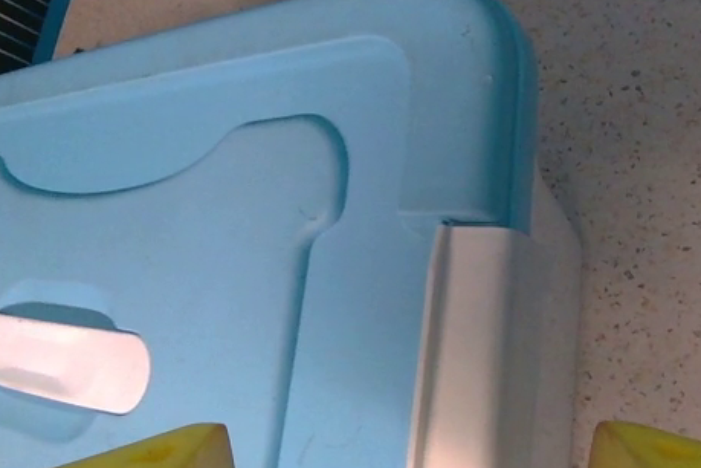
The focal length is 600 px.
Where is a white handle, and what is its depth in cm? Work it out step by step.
Pixel: (57, 360)
Edges: (50, 399), (62, 324)
Size in pixels = √((62 − 50)² + (399 − 324)²) = 76 px
Real size ≈ 2.5 cm
Depth = focal length × real size ÷ size in pixels = 600 × 2.5 ÷ 76 = 19.7 cm
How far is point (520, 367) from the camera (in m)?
0.131
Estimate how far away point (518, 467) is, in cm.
13.1
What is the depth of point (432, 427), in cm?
13.0
